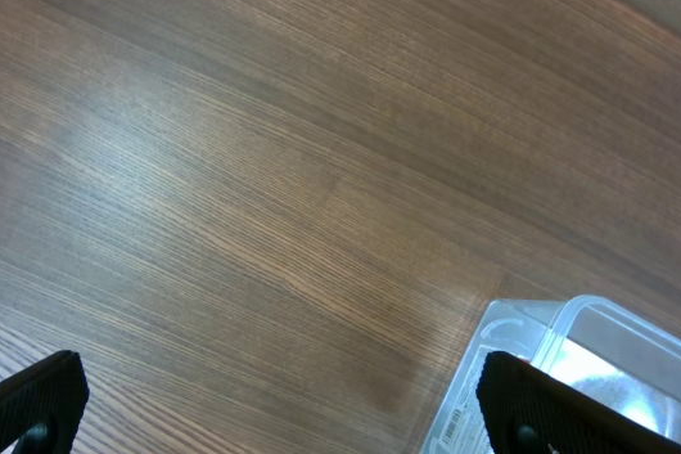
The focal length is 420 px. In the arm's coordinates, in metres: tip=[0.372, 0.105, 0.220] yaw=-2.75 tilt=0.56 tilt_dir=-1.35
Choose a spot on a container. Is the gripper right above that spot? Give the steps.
Container: pixel (583, 340)
Spot straight below the gripper: (252, 296)
Offset right in the image ≈ 0.284 m
Offset up in the image ≈ -0.037 m
Image right, in the arm's axes = (cos(yaw), sin(yaw)) = (cos(-2.75), sin(-2.75)) = (-0.924, -0.382)
Image up, in the arm's axes = (-sin(yaw), cos(yaw)) = (0.382, -0.924)
Move = offset right · image right + offset up · image up = 0.284 · (-0.924, -0.382) + (-0.037) · (0.382, -0.924) = (-0.277, -0.074) m
New position = tip + move = (0.372, 0.105) + (-0.277, -0.074) = (0.095, 0.031) m
Length of the move = √((-0.277)² + (-0.074)²) = 0.287 m
Lined up (within 0.02 m)? 0.287 ≥ 0.02, so no
